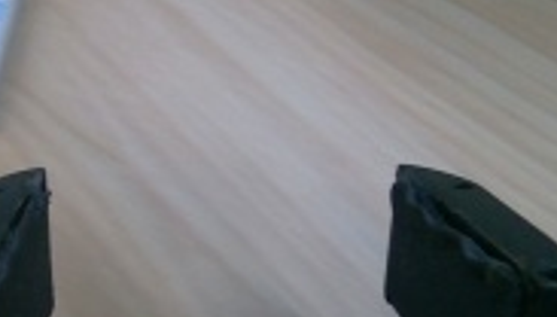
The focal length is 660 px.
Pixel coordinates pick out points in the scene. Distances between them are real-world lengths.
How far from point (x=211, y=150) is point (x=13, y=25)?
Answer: Approximately 5.9 cm.
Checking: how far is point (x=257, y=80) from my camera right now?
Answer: Its depth is about 15.4 cm.
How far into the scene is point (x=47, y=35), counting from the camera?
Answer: 15.3 cm.
